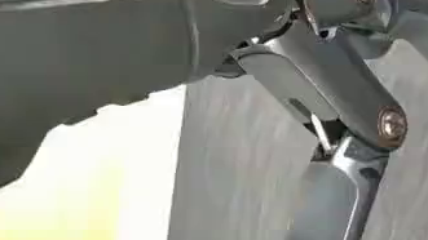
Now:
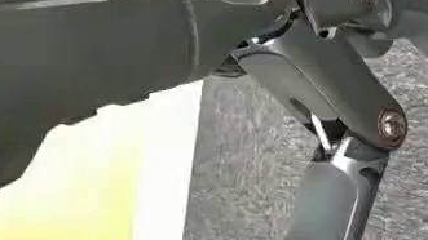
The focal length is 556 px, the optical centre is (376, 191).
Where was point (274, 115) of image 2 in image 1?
[261, 100]
